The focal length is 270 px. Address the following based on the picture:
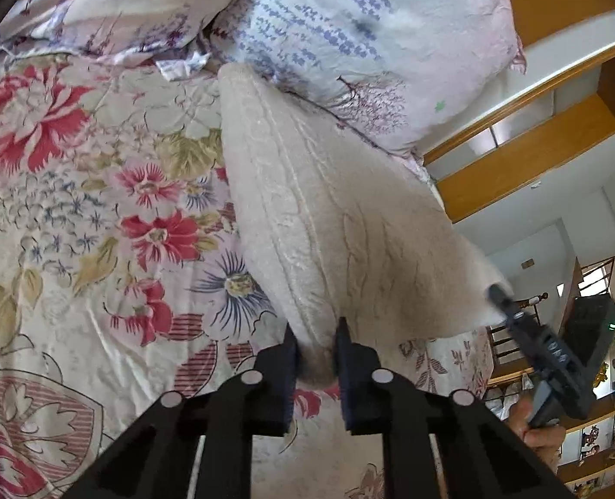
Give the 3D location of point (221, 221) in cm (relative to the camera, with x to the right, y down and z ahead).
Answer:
(-5.2, -1.7, 15.3)

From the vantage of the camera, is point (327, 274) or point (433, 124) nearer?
point (327, 274)

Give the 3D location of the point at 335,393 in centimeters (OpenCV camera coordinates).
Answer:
(1.7, 9.2, 15.2)

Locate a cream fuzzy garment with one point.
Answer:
(319, 222)

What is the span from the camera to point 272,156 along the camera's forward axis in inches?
5.40

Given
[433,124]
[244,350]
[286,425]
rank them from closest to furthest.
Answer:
[286,425] → [244,350] → [433,124]

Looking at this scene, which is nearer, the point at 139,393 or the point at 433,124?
the point at 139,393

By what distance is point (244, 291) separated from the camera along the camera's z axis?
143 mm

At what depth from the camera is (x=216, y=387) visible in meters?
0.109

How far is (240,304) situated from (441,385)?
250 millimetres

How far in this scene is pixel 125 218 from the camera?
0.369ft

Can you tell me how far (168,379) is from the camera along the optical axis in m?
0.096

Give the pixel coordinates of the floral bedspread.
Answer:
(81, 222)

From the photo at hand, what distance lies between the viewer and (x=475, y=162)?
137.3 cm

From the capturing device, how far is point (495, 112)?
54.2 centimetres

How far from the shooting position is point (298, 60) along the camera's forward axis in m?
0.235

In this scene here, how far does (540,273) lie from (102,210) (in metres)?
5.917

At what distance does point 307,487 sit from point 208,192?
0.617 ft

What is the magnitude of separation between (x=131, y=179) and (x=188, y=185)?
0.121 ft
